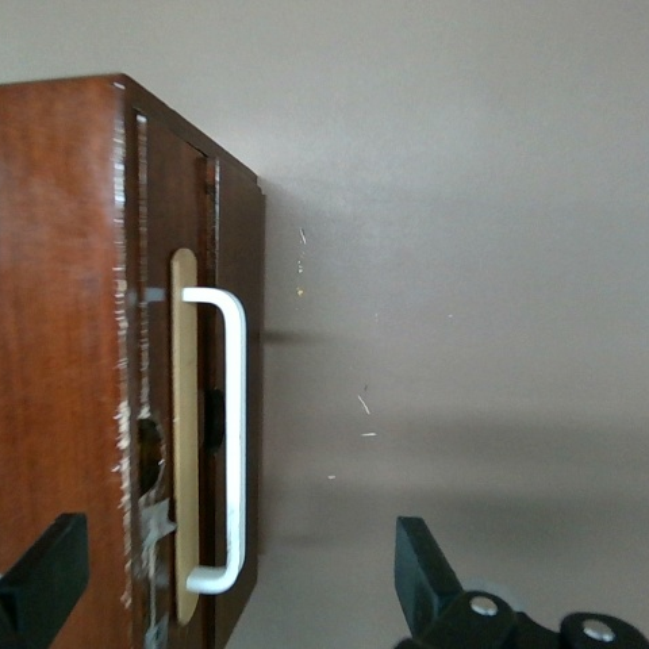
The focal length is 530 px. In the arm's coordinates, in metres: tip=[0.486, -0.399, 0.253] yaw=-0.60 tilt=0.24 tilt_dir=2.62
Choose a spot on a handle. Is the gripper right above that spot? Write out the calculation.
Handle: at (233, 433)
Where the gripper would land: (339, 373)
Error right in the picture ~ -0.036 m
Error up in the picture ~ -0.002 m
Picture right, in the arm's axes = (cos(yaw), sin(yaw)) = (cos(-0.60), sin(-0.60)) = (0.825, -0.565)
Picture up, in the arm's axes = (-sin(yaw), cos(yaw)) = (0.565, 0.825)
Move = error right * picture right + error up * picture up = -0.036 * (0.825, -0.565) + (-0.002) * (0.565, 0.825) = (-0.031, 0.019) m
Target = tip + move = (0.486, -0.399) + (-0.031, 0.019) = (0.455, -0.380) m
Length of the move = sqrt((-0.031)**2 + 0.019**2) = 0.036 m
Lined up (within 0.02 m)? 0.036 >= 0.02, so no
